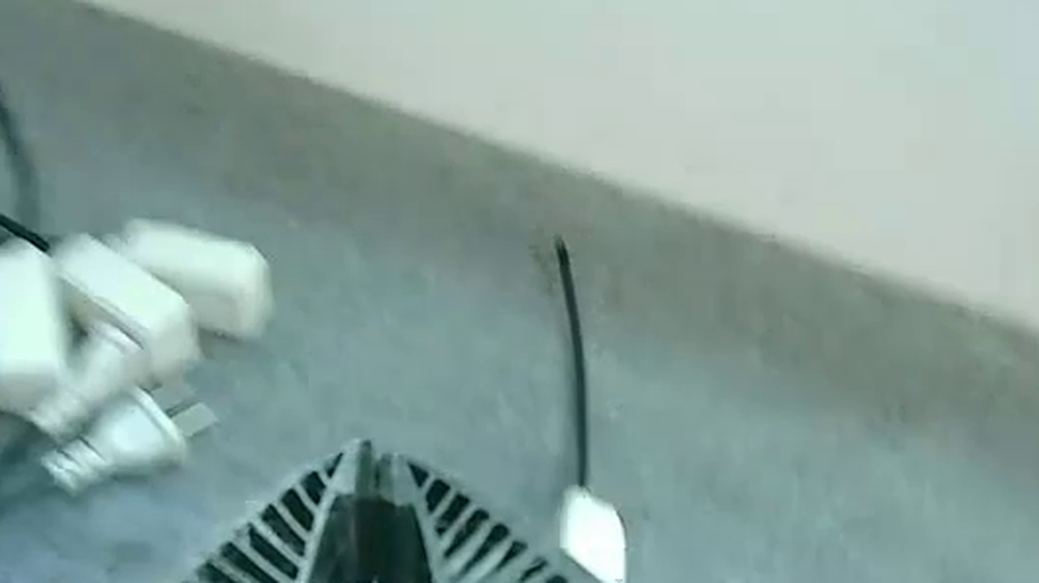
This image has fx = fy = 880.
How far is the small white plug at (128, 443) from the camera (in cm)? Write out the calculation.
Physical size ≈ 2.4 cm
Endpoints: (117, 402), (137, 473)
Size in the image = √((137 − 117)² + (473 − 402)²) = 74 px
Distance = focal length × physical size ÷ size in the image = 880 × 2.4 ÷ 74 = 28.5 cm
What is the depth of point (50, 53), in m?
0.41
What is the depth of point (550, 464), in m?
0.33
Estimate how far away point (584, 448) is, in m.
0.33
